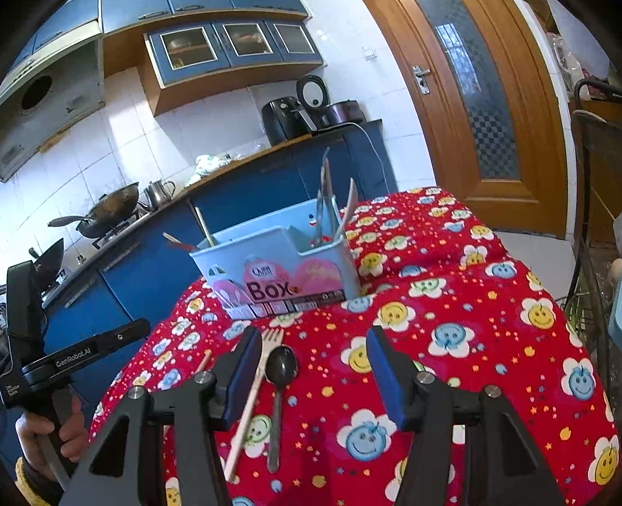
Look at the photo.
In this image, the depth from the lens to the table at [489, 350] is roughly 5.2 in.
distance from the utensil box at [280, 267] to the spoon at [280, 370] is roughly 4.3 in
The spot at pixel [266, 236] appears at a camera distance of 9.5 in.
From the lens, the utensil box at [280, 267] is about 10.2 in away.
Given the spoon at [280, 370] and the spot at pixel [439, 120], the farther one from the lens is the spot at pixel [439, 120].
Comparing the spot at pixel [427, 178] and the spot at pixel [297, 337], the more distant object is the spot at pixel [427, 178].
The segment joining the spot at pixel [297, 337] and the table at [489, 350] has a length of 7.0 in.
